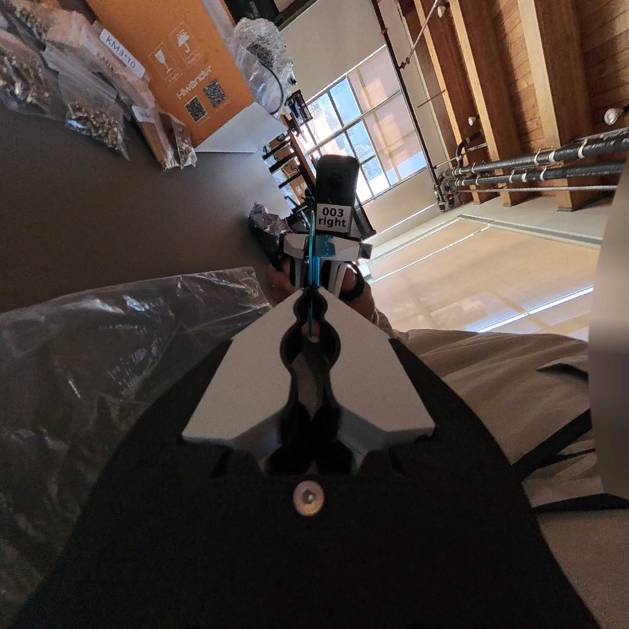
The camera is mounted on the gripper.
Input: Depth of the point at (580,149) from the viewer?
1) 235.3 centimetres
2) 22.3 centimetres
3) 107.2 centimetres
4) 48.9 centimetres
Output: 1
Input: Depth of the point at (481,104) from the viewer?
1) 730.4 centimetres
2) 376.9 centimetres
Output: 2
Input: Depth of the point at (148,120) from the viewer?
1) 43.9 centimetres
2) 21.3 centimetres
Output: 2
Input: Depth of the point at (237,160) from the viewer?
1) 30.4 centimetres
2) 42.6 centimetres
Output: 2
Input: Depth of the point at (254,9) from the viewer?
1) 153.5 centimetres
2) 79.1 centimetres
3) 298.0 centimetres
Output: 1
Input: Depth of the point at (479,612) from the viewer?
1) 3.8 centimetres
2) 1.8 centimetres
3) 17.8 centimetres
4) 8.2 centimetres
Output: 1
